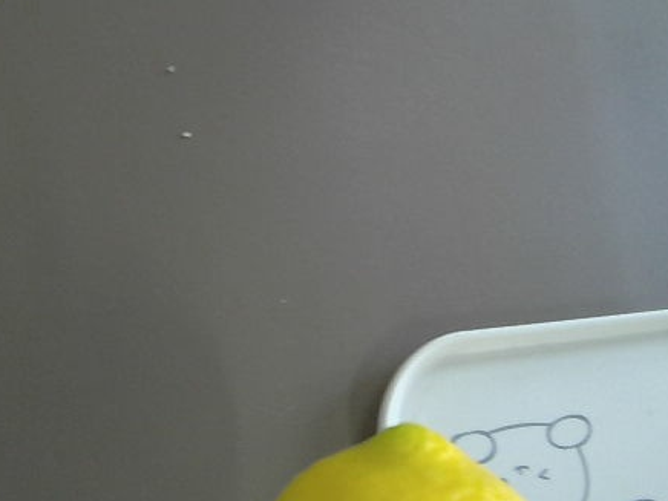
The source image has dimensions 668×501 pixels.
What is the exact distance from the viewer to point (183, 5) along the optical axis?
27.1cm

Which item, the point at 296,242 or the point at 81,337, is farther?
the point at 296,242

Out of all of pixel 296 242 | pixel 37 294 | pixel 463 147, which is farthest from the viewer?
pixel 463 147

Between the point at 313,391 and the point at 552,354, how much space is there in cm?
9.7

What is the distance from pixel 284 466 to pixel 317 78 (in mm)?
146

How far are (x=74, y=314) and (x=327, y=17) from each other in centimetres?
15.1

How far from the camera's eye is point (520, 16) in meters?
0.315

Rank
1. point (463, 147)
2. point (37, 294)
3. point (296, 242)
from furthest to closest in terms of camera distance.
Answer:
point (463, 147), point (296, 242), point (37, 294)

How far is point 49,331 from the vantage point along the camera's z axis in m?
0.232

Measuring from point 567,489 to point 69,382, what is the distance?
18.2 cm

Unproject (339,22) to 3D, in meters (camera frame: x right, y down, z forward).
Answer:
(0.002, -0.092, 0.288)

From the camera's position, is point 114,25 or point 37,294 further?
point 114,25

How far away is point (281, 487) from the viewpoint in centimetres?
23.9

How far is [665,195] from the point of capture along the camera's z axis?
1.028 ft

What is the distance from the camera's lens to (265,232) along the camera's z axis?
259 millimetres

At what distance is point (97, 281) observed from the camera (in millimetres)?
239

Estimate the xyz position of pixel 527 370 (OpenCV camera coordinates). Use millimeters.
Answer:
(74, 46, 272)

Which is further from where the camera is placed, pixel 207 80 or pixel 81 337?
pixel 207 80

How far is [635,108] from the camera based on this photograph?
32.0 cm

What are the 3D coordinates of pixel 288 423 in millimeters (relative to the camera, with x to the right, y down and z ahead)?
(-15, 59, 245)

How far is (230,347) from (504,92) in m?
0.158

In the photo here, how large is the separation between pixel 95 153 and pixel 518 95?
0.174m

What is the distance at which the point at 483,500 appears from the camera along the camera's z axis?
132 mm
